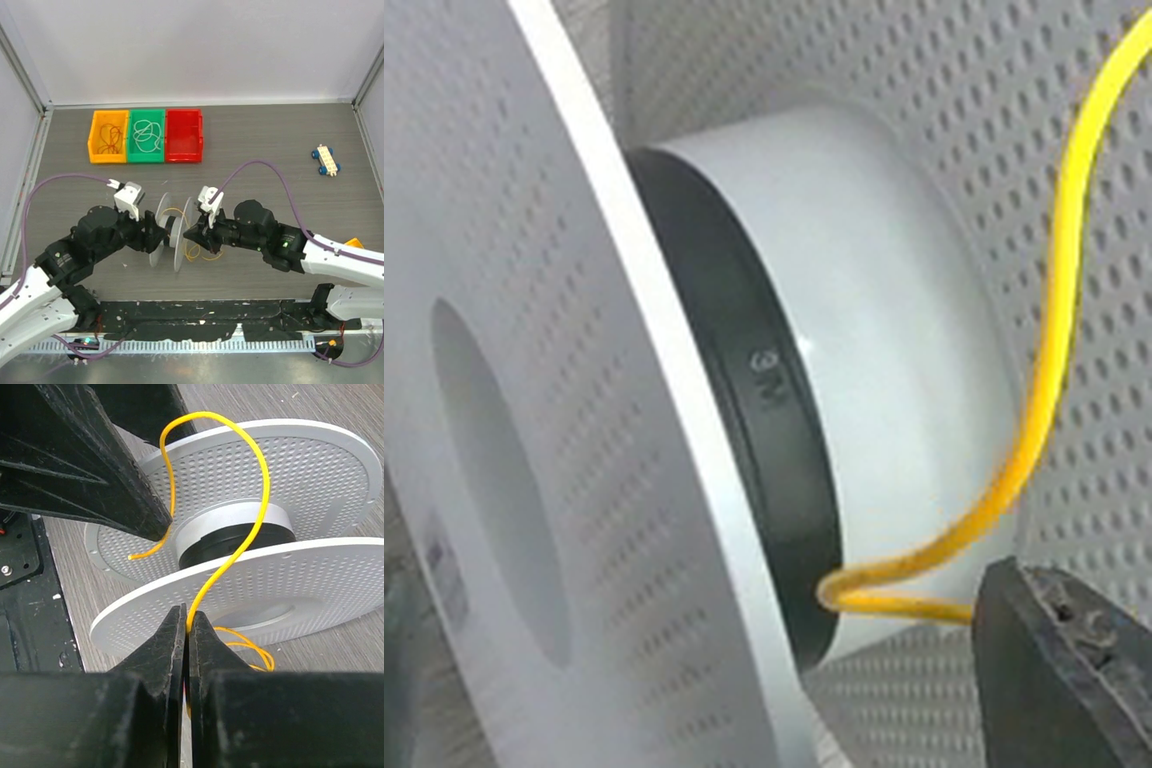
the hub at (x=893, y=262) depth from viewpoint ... 7.4 in
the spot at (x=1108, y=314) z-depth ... 6.4 in
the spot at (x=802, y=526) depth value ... 7.2 in
